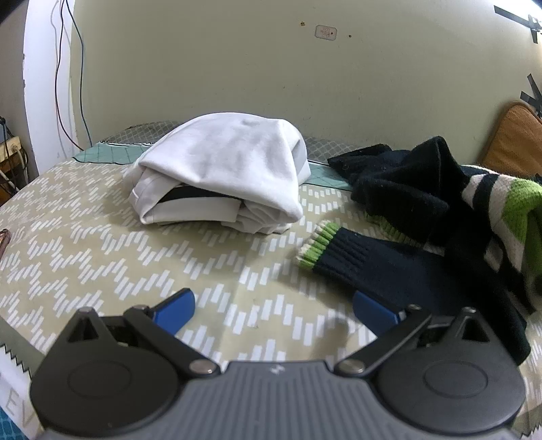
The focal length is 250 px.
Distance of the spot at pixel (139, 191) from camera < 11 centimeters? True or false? false
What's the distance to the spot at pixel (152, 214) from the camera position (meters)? 0.192
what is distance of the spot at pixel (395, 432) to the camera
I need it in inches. 1.4
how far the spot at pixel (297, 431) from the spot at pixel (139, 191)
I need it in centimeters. 21.0
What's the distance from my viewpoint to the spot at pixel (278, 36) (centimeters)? 30.1
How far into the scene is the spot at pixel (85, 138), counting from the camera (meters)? 0.419
